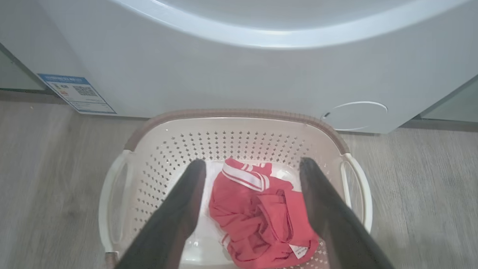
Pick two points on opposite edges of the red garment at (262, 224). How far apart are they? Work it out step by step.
True size ≈ 18.7 cm
Opposite edges: (239, 161), (279, 268)
Size in the image = √((279 - 239)² + (268 - 161)²) = 114 px
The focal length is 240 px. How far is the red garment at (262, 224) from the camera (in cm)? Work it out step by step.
Distance = focal length · true size / size in the image = 240 · 18.7 / 114 = 39.4 cm
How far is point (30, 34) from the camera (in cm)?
26.2
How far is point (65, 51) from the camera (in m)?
0.288
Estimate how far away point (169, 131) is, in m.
0.351
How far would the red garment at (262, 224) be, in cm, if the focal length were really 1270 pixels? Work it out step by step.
Distance = focal length · true size / size in the image = 1270 · 18.7 / 114 = 208.3 cm
